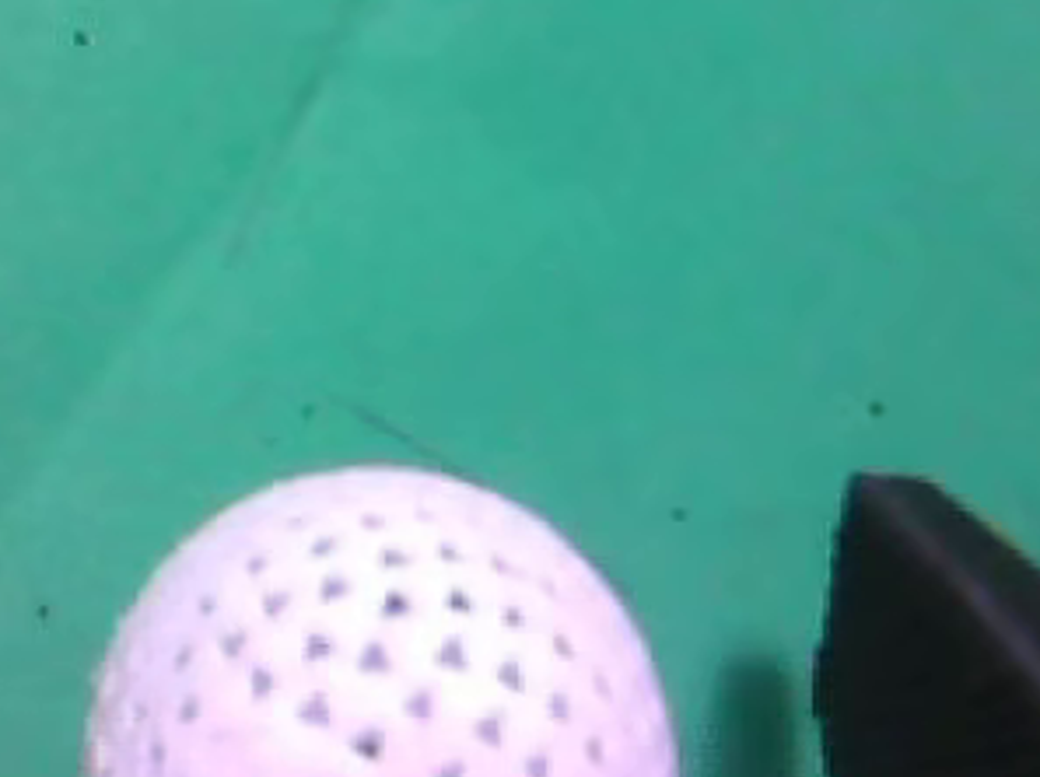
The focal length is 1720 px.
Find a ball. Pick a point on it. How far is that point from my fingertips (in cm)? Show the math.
Where the fingertips would meet: at (361, 608), depth ≈ 12.0 cm
Ball: at (379, 771), depth ≈ 10.2 cm
Ahead = object depth - fingertip depth = 10.2 - 12.0 = -1.8 cm
Right of the fingertips ≈ 0.1 cm
Down from the fingertips ≈ 0.4 cm
Total distance = sqrt(ahead^2 + right^2 + down^2) = sqrt((-1.8)^2 + 0.1^2 + 0.4^2) = 1.8 cm
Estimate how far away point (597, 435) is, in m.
0.144
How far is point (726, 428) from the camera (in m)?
0.146
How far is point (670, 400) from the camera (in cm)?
14.5
